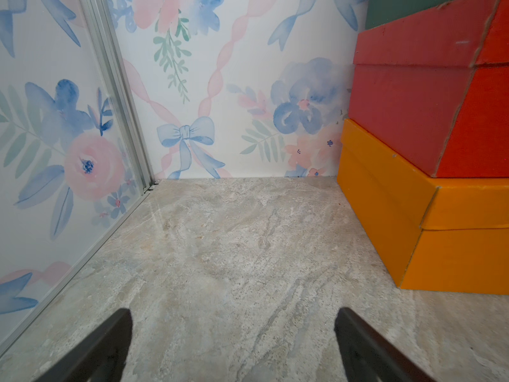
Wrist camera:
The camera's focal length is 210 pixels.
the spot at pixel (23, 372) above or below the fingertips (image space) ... below
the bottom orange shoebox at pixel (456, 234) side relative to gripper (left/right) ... right
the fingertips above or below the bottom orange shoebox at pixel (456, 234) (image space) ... below
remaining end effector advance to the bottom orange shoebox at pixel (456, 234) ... 0.09m
